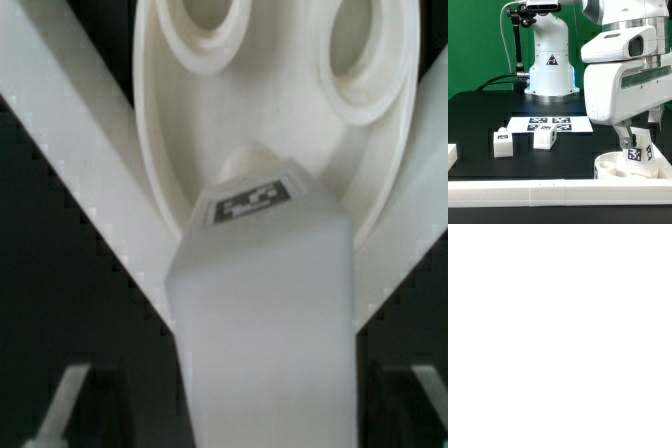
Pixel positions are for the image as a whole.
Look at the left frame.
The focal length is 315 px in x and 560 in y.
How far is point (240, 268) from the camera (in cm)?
6.1
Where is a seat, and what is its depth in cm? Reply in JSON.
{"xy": [251, 91], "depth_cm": 13.8}
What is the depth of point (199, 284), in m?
0.062
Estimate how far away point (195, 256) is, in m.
0.067
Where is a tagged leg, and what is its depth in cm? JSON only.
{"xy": [260, 280], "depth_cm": 6.2}
